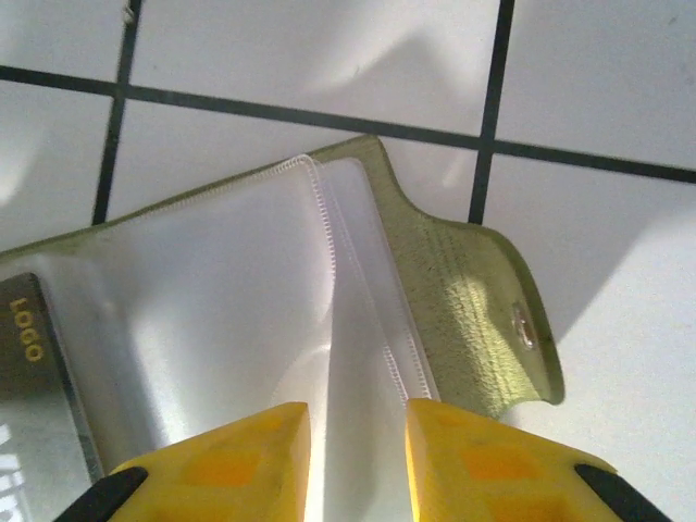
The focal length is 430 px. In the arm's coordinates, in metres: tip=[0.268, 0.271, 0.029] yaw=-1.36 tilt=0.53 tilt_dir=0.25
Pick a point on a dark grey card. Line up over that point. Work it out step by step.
Dark grey card: at (33, 371)
Where the gripper would land: (358, 405)
Offset right in the image ≈ -0.080 m
Offset up in the image ≈ 0.010 m
Image right, in the arm's axes = (cos(yaw), sin(yaw)) = (cos(-1.36), sin(-1.36)) = (0.209, -0.978)
Image up, in the arm's axes = (-sin(yaw), cos(yaw)) = (0.978, 0.209)
Move = offset right × image right + offset up × image up = -0.080 × (0.209, -0.978) + 0.010 × (0.978, 0.209) = (-0.007, 0.080) m
New position = tip + move = (0.268, 0.271) + (-0.007, 0.080) = (0.261, 0.351) m
Length of the move = √((-0.007)² + 0.080²) = 0.080 m
Already lined up (within 0.02 m)? 0.080 ≥ 0.02, so no
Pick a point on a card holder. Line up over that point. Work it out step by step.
Card holder: at (457, 283)
Where the gripper would land: (358, 405)
Offset right in the image ≈ 0.026 m
Offset up in the image ≈ 0.030 m
Image right, in the arm's axes = (cos(yaw), sin(yaw)) = (cos(-1.36), sin(-1.36)) = (0.209, -0.978)
Image up, in the arm's axes = (-sin(yaw), cos(yaw)) = (0.978, 0.209)
Move = offset right × image right + offset up × image up = 0.026 × (0.209, -0.978) + 0.030 × (0.978, 0.209) = (0.035, -0.019) m
New position = tip + move = (0.268, 0.271) + (0.035, -0.019) = (0.303, 0.252) m
Length of the move = √(0.035² + (-0.019)²) = 0.040 m
Already lined up (within 0.02 m)? 0.040 ≥ 0.02, so no
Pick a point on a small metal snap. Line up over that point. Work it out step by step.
Small metal snap: at (522, 324)
Where the gripper would land: (358, 405)
Offset right in the image ≈ 0.042 m
Offset up in the image ≈ 0.020 m
Image right, in the arm's axes = (cos(yaw), sin(yaw)) = (cos(-1.36), sin(-1.36)) = (0.209, -0.978)
Image up, in the arm's axes = (-sin(yaw), cos(yaw)) = (0.978, 0.209)
Move = offset right × image right + offset up × image up = 0.042 × (0.209, -0.978) + 0.020 × (0.978, 0.209) = (0.028, -0.037) m
New position = tip + move = (0.268, 0.271) + (0.028, -0.037) = (0.296, 0.234) m
Length of the move = √(0.028² + (-0.037)²) = 0.046 m
Already lined up (within 0.02 m)? 0.046 ≥ 0.02, so no
